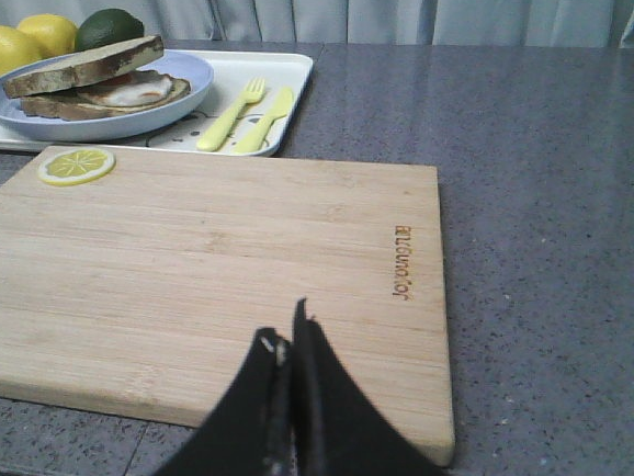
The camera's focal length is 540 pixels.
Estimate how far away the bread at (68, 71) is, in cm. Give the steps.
Physical span ≈ 15.8 cm
Edge pixels: (4, 87), (163, 49)
Span in pixels = sqrt((163 - 4)^2 + (87 - 49)^2) = 163 px
Depth = focal length * physical span / span in pixels = 540 * 15.8 / 163 = 52.3 cm
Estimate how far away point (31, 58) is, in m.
0.625
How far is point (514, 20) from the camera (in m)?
0.684
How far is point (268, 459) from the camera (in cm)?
6.8
